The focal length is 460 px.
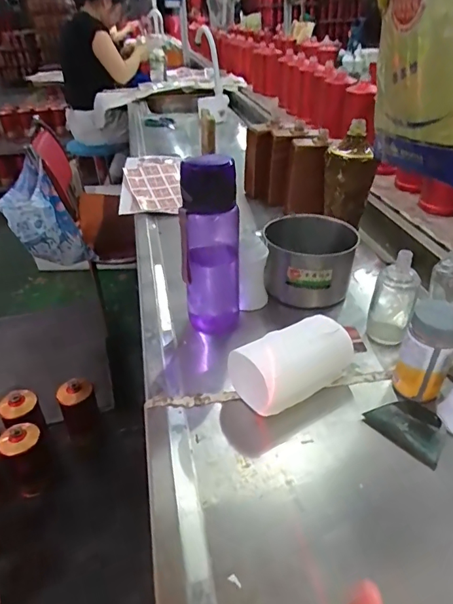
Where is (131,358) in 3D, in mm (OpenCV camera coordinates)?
(-346, 206, 1664)

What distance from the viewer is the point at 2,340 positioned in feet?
4.95

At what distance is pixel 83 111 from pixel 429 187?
1743 millimetres

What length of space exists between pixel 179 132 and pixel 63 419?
117.3 cm

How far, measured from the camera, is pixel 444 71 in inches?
12.75

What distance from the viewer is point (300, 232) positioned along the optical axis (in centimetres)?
69.6

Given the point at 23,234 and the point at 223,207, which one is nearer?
the point at 223,207

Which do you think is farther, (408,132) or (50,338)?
(50,338)

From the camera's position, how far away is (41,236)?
3.930 feet

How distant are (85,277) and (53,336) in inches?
23.99

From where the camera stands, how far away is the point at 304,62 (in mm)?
1550

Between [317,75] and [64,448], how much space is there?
1305 millimetres

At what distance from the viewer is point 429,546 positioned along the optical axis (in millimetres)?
478

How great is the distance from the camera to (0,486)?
3.517ft

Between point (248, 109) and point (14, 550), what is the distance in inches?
69.87

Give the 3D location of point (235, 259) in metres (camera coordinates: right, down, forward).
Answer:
(0.011, -0.055, 0.584)

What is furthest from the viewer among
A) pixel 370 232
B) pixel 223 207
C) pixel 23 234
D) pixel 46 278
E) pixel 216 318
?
pixel 46 278

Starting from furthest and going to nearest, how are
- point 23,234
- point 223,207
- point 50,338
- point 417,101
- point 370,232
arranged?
point 50,338, point 23,234, point 370,232, point 223,207, point 417,101

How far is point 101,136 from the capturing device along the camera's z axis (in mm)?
2509

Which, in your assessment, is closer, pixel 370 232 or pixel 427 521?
pixel 427 521

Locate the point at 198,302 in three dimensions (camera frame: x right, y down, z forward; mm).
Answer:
(-38, 0, 617)

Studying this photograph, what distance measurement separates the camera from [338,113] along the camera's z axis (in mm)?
1256

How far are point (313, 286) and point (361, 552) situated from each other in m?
0.33
